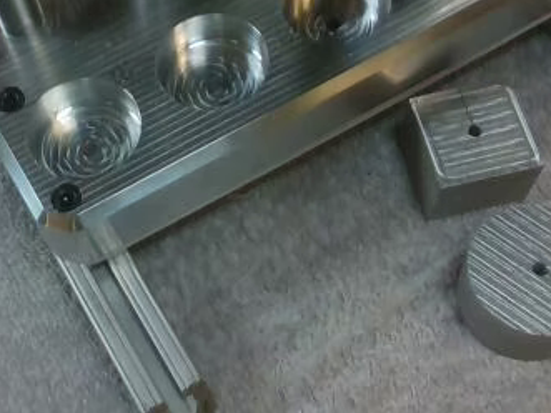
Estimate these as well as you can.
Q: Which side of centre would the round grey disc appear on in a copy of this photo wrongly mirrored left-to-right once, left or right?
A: left
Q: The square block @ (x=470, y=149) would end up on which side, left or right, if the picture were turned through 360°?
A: right
